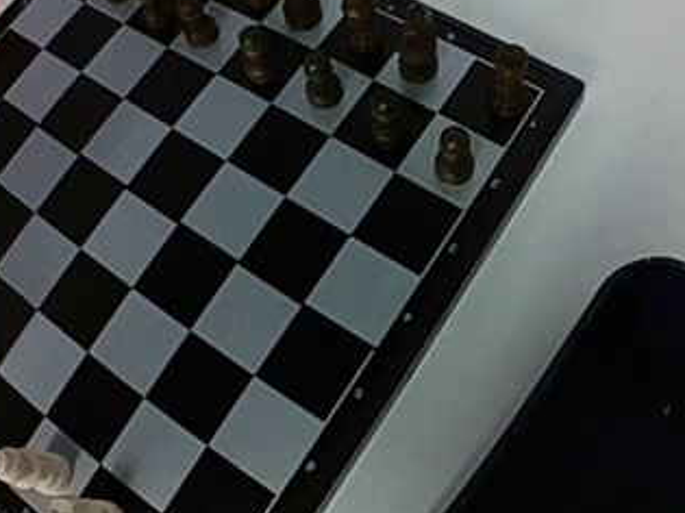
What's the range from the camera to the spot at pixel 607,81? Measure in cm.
Roughly 31.3cm.

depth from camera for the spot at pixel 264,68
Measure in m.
Roughly 0.311m.

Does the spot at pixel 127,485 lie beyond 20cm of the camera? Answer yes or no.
Yes.

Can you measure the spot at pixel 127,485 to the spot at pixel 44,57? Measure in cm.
Roughly 20.8cm.

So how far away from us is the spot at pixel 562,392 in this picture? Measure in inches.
Roughly 10.6in.

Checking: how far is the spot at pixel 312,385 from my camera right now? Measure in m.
Roughly 0.270m.

